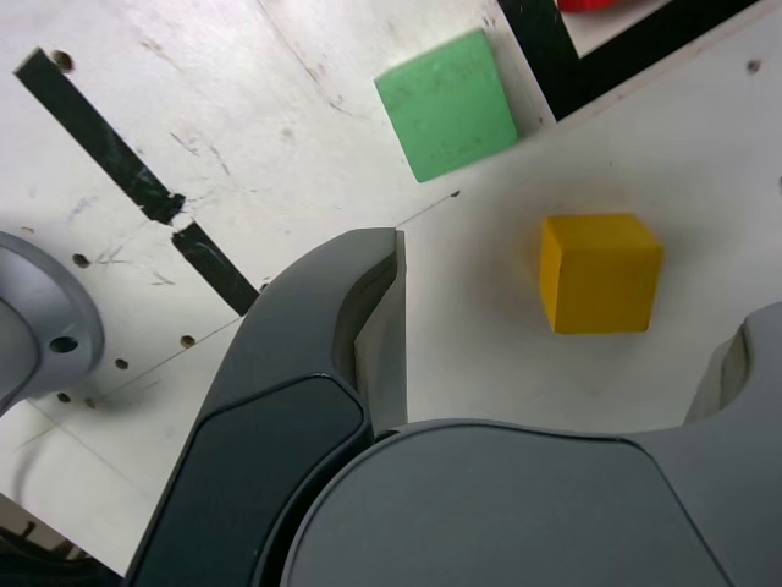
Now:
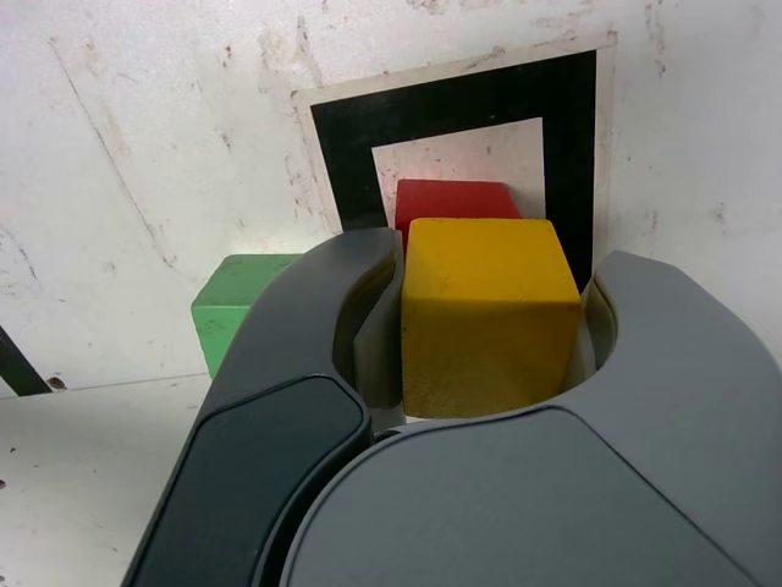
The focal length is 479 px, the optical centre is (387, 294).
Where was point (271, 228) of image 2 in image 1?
[421, 19]
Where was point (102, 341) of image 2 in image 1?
[296, 225]
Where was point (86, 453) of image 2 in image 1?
hidden
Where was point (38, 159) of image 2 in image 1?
[207, 41]
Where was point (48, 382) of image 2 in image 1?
[260, 291]
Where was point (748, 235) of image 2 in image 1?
out of view
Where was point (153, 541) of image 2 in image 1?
on the gripper
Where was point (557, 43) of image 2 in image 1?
out of view
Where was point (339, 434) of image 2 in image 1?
on the gripper
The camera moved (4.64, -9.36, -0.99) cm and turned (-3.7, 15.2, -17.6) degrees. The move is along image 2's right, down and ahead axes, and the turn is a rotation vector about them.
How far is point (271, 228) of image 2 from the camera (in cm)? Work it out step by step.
In image 1: (421, 19)
Lens distortion: small
Corrected for the turn = (421, 19) rotated by (3.7, -15.2, 17.6) degrees = (384, -17)
Parallax in y = -17 - 228 = -245 px
Pixels from centre = -17 - 294 = -311 px
Depth = (focal length · move down - pixels from centre · move ahead) / parallax = (479 · (-9.36) - (-311) · (-0.99)) / (-245) = (-4483.44 - 307.89) / (-245) = -4791.33 / (-245) = 19.6 cm
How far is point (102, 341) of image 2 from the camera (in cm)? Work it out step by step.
In image 1: (296, 225)
Lens distortion: small
Corrected for the turn = (296, 225) rotated by (3.7, -15.2, 17.6) degrees = (188, 139)
Parallax in y = 139 - 341 = -202 px
Pixels from centre = 139 - 294 = -155 px
Depth = (focal length · move down - pixels from centre · move ahead) / parallax = (479 · (-9.36) - (-155) · (-0.99)) / (-202) = (-4483.44 - 153.45) / (-202) = -4636.89 / (-202) = 23.0 cm
